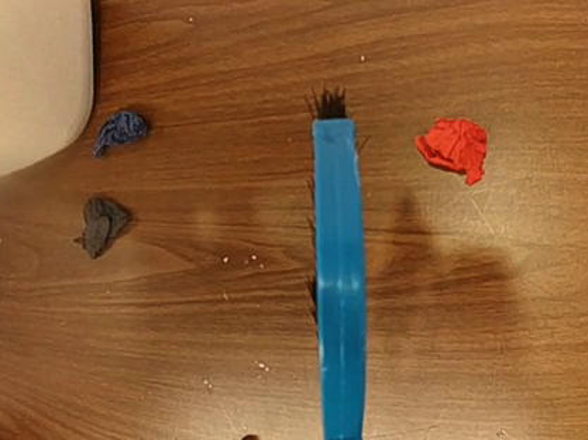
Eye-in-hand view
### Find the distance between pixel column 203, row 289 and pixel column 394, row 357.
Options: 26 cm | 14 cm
14 cm

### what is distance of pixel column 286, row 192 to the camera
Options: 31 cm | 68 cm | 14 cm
31 cm

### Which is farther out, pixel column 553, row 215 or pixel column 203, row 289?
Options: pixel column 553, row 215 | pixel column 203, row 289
pixel column 203, row 289

